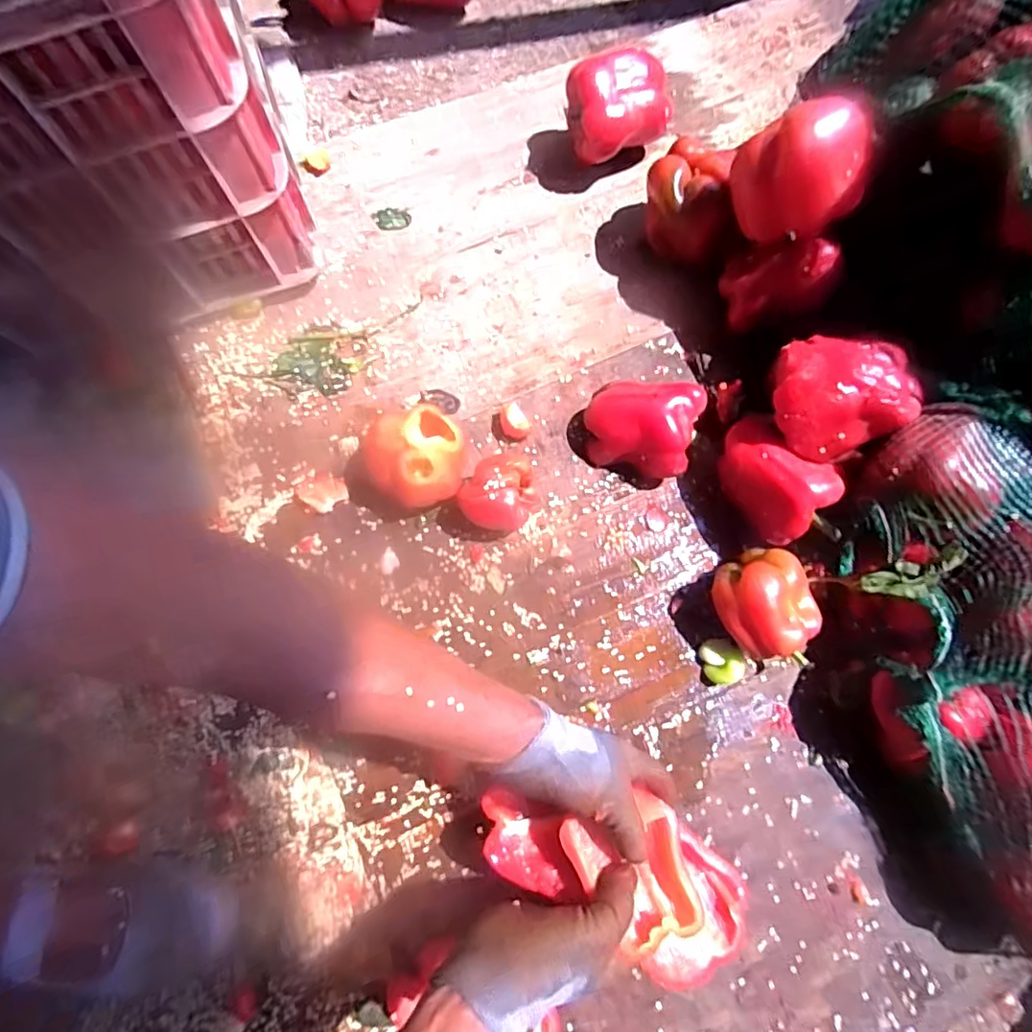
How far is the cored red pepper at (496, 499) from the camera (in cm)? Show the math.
Endpoints: (502, 452), (502, 535)
Physical size: about 7.6 cm
Apparent size = 535 - 452 = 83 px
Focal length: about 570 px
Distance = focal length * physical size / apparent size = 570 * 7.6 / 83 = 52.2 cm
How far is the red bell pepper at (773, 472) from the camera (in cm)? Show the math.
Endpoints: (727, 431), (814, 521)
Physical size: about 11.5 cm
Apparent size = sqrt((814 - 727)^2 + (521 - 431)^2) = 125 px
Distance = focal length * physical size / apparent size = 570 * 11.5 / 125 = 52.4 cm
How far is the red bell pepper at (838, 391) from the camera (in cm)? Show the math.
Endpoints: (770, 399), (923, 399)
Physical size: about 12.7 cm
Apparent size = 923 - 770 = 153 px
Distance = focal length * physical size / apparent size = 570 * 12.7 / 153 = 47.3 cm
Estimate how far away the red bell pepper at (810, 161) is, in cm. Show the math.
Endpoints: (801, 101), (801, 237)
Physical size: about 11.9 cm
Apparent size = 237 - 101 = 136 px
Distance = focal length * physical size / apparent size = 570 * 11.9 / 136 = 49.9 cm
